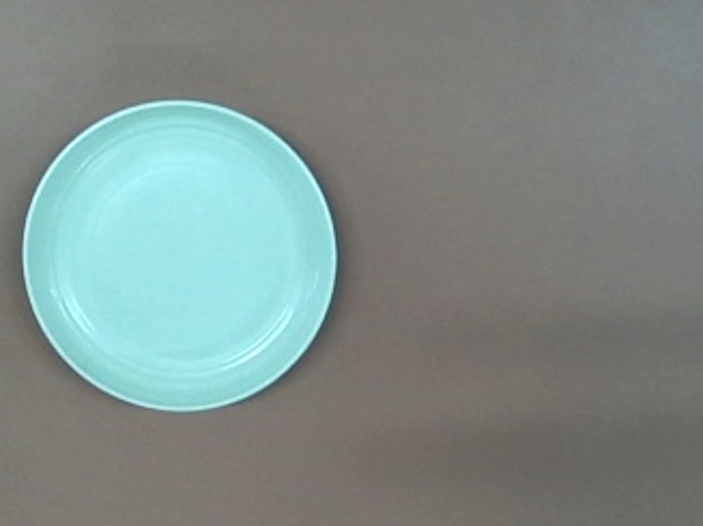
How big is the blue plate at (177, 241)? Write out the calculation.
Physical size ≈ 19.9 cm
Edge pixels: (179, 101), (179, 411)
Size in pixels = 411 - 101 = 310 px
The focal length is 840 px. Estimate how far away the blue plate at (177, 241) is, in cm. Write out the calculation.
Depth = focal length × physical size / size in pixels = 840 × 19.9 / 310 = 53.9 cm
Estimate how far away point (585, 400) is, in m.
0.58
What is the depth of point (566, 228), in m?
0.55
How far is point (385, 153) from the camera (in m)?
0.54
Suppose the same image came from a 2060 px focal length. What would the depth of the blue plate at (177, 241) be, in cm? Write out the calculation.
Depth = focal length × physical size / size in pixels = 2060 × 19.9 / 310 = 132.2 cm
